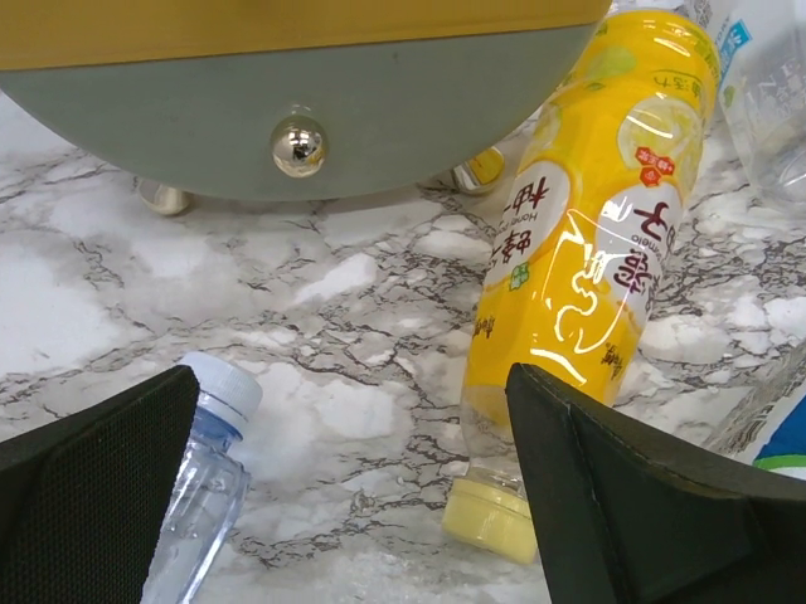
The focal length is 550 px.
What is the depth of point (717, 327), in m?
0.225
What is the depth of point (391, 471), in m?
0.203
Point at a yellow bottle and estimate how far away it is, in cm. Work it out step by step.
Position in the image: (606, 175)
Endpoints: (492, 252), (650, 306)
Apparent size = √((650 - 492)² + (306 - 252)²) = 167 px
Real size ≈ 5.6 cm
Distance = focal length · real size / apparent size = 550 · 5.6 / 167 = 18.4 cm
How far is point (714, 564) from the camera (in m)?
0.061
